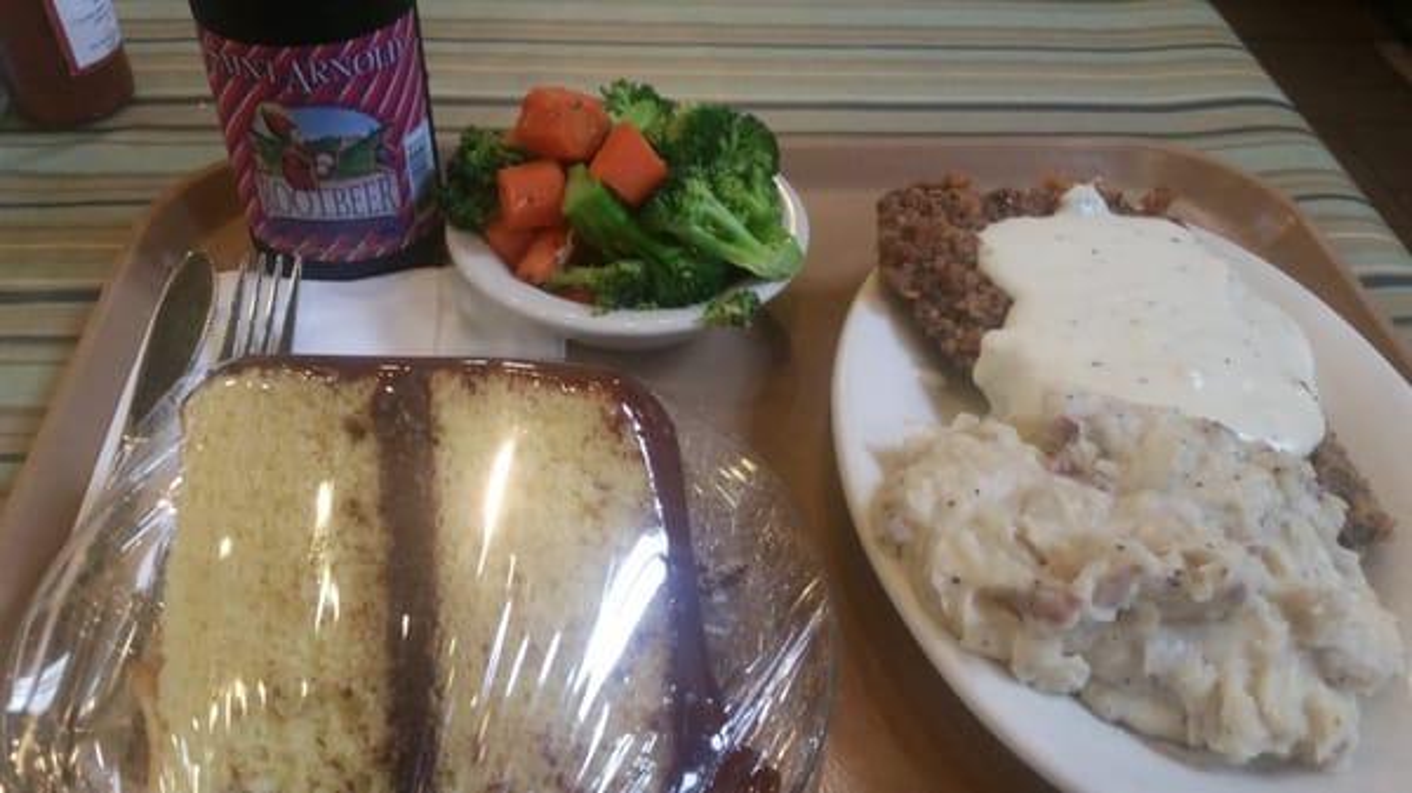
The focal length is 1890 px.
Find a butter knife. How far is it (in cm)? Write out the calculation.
Position in the image: (172, 337)
Endpoints: (128, 443), (205, 255)
Apparent size = √((205 − 128)² + (443 − 255)²) = 203 px
True size ≈ 5.4 cm
Distance from the camera = focal length × true size / apparent size = 1890 × 5.4 / 203 = 50.3 cm
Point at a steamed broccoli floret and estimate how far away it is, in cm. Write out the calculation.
Position in the image: (641, 245)
Endpoints: (565, 189), (714, 295)
Apparent size = √((714 − 565)² + (295 − 189)²) = 183 px
True size ≈ 4.9 cm
Distance from the camera = focal length × true size / apparent size = 1890 × 4.9 / 183 = 50.6 cm
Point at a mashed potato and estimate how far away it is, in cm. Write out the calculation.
Position in the image: (1149, 575)
Endpoints: (886, 467), (1394, 674)
Apparent size = √((1394 − 886)² + (674 − 467)²) = 549 px
True size ≈ 12.2 cm
Distance from the camera = focal length × true size / apparent size = 1890 × 12.2 / 549 = 42.0 cm
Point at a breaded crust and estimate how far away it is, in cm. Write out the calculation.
Position in the image: (982, 307)
Endpoints: (878, 203), (1391, 518)
Apparent size = √((1391 − 878)² + (518 − 203)²) = 602 px
True size ≈ 16.1 cm
Distance from the camera = focal length × true size / apparent size = 1890 × 16.1 / 602 = 50.5 cm
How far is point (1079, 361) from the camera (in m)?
0.475
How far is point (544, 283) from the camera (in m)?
0.508
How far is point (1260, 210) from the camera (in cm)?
58.8
